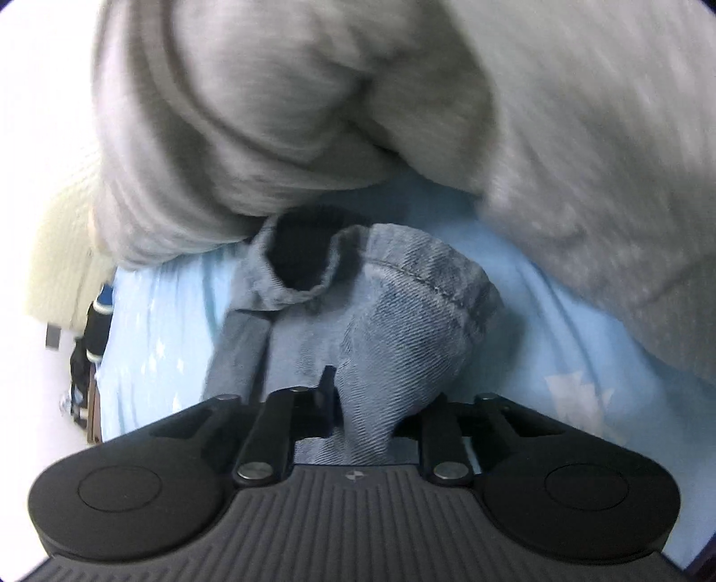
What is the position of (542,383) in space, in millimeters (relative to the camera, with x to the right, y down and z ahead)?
(88, 42, 135)

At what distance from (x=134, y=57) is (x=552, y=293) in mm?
213

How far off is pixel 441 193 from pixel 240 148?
0.12 m

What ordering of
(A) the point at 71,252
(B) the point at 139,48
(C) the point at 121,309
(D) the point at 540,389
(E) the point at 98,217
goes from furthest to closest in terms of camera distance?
(A) the point at 71,252 > (C) the point at 121,309 > (E) the point at 98,217 > (D) the point at 540,389 > (B) the point at 139,48

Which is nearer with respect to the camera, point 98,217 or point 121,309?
point 98,217

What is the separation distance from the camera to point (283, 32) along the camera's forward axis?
0.244 feet

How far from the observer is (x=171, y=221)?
0.20 meters

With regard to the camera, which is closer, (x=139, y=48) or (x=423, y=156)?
(x=139, y=48)

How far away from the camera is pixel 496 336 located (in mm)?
155

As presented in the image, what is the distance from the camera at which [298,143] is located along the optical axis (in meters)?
0.13

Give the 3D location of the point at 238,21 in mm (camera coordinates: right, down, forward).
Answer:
(-37, -85, 73)

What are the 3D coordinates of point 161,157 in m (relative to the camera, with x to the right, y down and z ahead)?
(-0.095, -0.066, 0.133)

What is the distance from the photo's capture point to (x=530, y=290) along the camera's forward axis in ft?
0.49

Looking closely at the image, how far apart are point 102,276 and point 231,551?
170.3 cm

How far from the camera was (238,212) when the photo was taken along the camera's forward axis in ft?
0.65

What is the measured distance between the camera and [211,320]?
0.36 metres

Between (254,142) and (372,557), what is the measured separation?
0.454 ft

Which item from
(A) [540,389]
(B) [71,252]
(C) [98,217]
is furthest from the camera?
(B) [71,252]

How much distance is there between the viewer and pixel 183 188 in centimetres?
16.0

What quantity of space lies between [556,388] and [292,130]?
16.1cm

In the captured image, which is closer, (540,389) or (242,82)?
(242,82)

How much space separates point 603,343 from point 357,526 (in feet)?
0.44

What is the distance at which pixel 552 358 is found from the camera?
0.14 meters
